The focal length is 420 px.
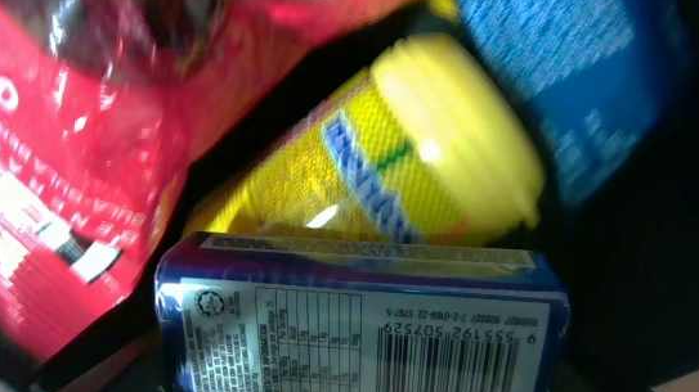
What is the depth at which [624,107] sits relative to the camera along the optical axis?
0.101 metres

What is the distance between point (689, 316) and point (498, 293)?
0.166 feet

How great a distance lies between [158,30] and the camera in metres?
0.068

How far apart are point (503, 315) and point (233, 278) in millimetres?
48

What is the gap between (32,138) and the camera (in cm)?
7.4

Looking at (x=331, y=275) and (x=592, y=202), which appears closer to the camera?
(x=331, y=275)

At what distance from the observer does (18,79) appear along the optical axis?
68 millimetres

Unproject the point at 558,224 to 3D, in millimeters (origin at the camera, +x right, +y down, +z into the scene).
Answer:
(60, 8, 121)

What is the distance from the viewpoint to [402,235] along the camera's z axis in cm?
9.1

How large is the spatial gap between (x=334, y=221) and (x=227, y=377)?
38 mm

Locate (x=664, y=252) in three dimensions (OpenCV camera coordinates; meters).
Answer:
(0.076, 0.014, 0.101)

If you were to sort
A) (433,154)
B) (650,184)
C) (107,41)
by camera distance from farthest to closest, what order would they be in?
(650,184) → (433,154) → (107,41)

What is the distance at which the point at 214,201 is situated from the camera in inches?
3.89

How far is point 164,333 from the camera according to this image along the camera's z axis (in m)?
0.079

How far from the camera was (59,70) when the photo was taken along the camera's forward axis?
6.7 centimetres

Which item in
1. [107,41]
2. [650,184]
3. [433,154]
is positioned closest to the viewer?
[107,41]

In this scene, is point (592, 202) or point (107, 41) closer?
point (107, 41)

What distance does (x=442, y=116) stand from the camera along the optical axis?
0.282 feet

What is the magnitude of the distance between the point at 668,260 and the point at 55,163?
0.439 ft

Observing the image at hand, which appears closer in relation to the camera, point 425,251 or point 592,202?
point 425,251

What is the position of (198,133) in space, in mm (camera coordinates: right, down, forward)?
(-29, -12, 80)

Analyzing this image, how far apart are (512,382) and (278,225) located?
5.5cm
